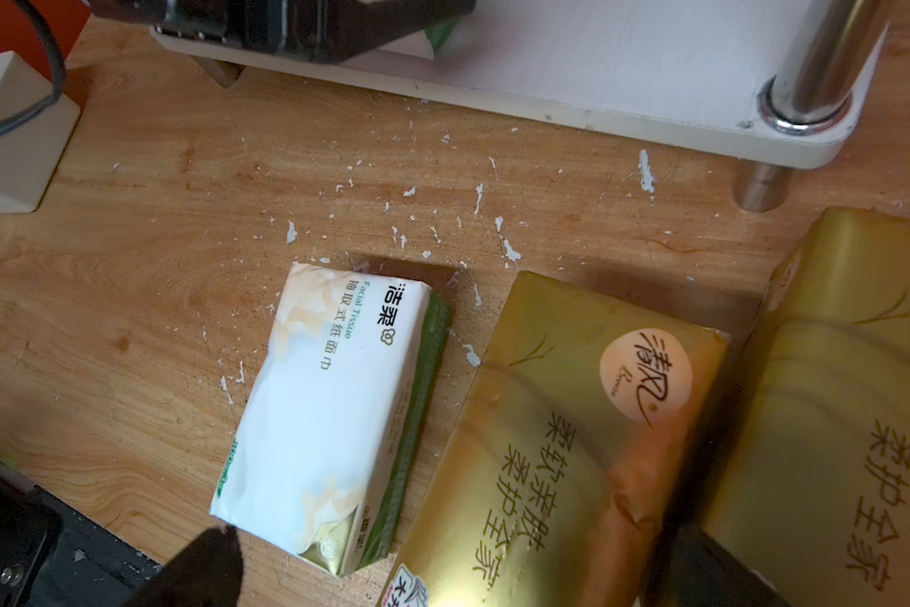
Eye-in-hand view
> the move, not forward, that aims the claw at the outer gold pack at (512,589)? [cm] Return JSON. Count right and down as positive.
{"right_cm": 1.6, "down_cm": 5.5}
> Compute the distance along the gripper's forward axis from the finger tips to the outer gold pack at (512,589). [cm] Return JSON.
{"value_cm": 2.8}
